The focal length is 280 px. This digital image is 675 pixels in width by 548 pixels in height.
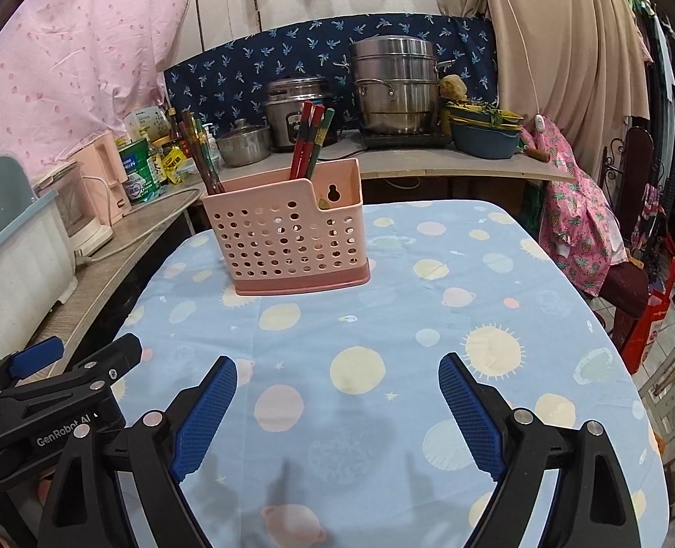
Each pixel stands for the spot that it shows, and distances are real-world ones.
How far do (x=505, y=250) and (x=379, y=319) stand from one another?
23.6 centimetres

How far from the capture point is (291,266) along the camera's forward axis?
13.63 inches

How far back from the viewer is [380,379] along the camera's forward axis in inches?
9.77

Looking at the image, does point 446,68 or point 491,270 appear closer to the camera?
point 491,270

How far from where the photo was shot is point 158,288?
420mm

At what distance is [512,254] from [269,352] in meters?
0.362

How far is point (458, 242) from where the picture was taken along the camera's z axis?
0.408 meters

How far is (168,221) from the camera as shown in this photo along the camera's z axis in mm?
512

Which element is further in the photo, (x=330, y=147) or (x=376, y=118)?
(x=330, y=147)

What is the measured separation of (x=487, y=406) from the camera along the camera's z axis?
0.231 ft

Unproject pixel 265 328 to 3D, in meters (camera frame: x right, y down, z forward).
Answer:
(-0.084, 0.063, 0.318)

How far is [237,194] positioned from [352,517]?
1.057 feet

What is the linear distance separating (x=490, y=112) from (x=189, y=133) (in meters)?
0.709

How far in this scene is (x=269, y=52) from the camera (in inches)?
34.55

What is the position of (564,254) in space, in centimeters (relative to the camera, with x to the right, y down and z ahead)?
(75.6, -7.5, 72.5)

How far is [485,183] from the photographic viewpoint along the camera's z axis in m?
0.742

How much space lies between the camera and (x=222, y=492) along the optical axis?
169 millimetres

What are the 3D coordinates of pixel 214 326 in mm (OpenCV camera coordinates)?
(-156, 66, 333)

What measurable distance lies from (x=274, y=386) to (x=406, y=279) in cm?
20.6

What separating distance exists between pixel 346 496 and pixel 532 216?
989 millimetres

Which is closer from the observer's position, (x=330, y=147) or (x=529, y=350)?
(x=529, y=350)

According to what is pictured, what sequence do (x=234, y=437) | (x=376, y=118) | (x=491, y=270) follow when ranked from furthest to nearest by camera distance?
(x=376, y=118) → (x=491, y=270) → (x=234, y=437)

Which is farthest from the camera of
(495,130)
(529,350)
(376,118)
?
(376,118)
